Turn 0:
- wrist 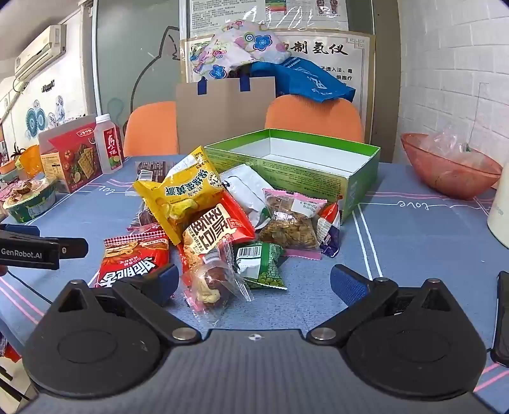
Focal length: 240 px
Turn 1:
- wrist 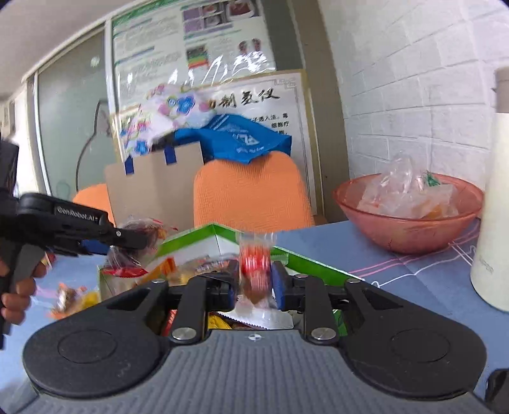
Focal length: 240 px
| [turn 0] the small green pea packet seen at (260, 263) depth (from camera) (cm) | 20.4 |
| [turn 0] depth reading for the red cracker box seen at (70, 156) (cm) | 41.7 |
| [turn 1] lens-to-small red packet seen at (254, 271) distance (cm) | 12.9 |
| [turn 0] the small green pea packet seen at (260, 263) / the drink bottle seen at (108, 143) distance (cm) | 52.6 |
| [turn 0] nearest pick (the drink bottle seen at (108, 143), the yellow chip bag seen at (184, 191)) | yellow chip bag |
